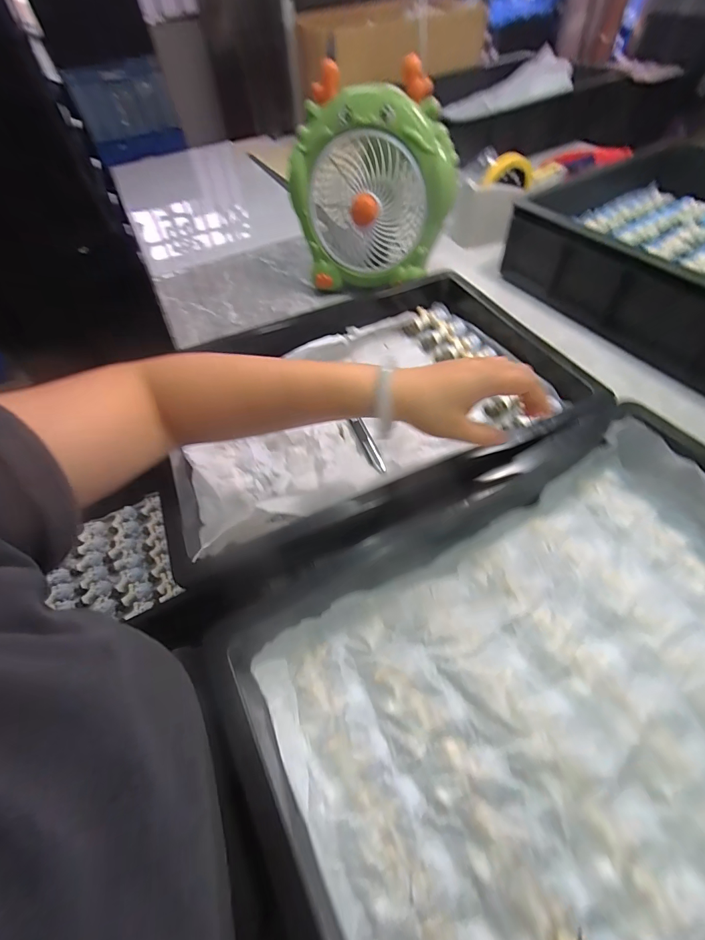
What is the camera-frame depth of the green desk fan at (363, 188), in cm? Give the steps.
Opposite edges: (329, 56), (329, 293)
Physical size across the line of sight ≈ 38.0 cm
Size in the image = 293 − 56 = 237 px
Focal length ≈ 380 px
Depth = focal length × physical size / size in the image = 380 × 38.0 / 237 = 60.9 cm
